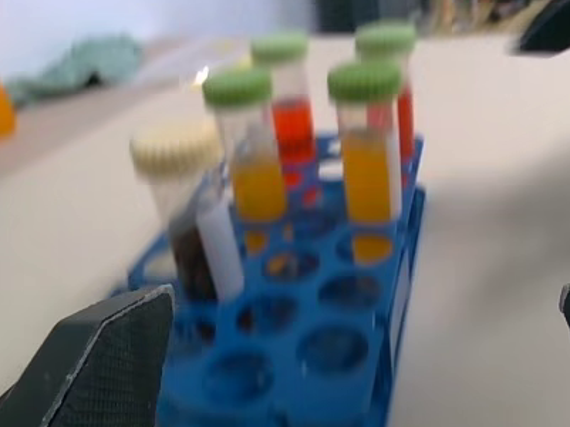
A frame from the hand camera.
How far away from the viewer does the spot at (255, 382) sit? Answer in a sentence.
I'd say 20.7 cm.

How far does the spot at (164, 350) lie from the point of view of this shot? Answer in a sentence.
That's 9.6 cm.

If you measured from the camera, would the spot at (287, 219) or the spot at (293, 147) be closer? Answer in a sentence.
The spot at (287, 219) is the nearer one.

